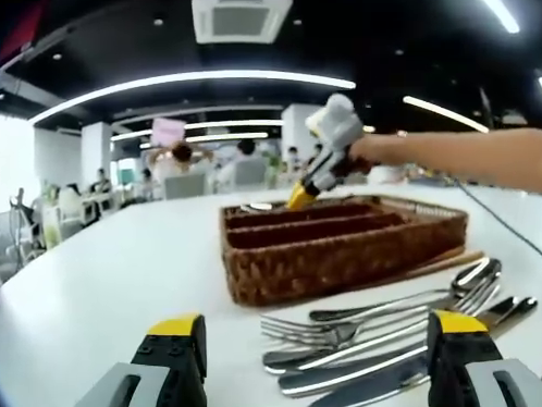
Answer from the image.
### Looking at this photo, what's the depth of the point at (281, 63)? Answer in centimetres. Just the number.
305

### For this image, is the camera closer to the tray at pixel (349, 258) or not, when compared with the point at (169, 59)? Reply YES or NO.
YES

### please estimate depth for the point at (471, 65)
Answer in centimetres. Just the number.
191

